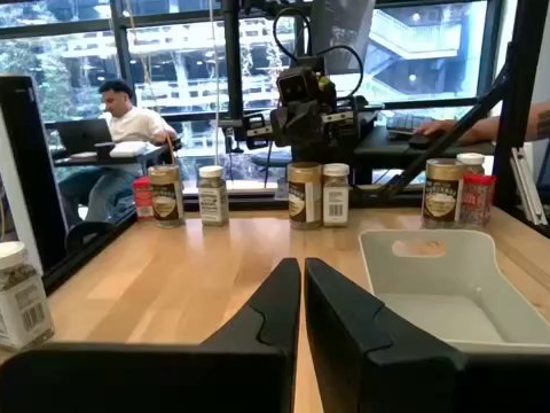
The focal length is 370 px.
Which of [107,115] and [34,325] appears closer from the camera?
[34,325]

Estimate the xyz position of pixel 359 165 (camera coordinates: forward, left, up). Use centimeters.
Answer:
(105.9, -23.5, 11.4)

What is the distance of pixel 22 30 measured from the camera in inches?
124.86

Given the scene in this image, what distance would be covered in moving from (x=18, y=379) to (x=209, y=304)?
1.369 ft

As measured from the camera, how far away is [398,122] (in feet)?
3.973

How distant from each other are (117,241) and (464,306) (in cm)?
52.9

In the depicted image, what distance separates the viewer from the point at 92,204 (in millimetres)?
2423

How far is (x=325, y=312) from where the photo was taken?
0.078 metres

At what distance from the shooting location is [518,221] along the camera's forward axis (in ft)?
2.140

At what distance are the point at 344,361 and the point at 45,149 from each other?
4.821ft

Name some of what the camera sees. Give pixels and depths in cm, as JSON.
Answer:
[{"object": "person", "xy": [120, 115], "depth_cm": 245.4}]

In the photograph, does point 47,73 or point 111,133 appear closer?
point 111,133

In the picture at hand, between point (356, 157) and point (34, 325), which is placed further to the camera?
point (356, 157)

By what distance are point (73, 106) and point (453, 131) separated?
11.603ft

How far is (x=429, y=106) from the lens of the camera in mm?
3289

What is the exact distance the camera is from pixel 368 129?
3.762 ft

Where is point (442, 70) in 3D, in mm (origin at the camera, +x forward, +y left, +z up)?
(3210, -1416, 1149)

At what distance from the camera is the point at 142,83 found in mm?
3317
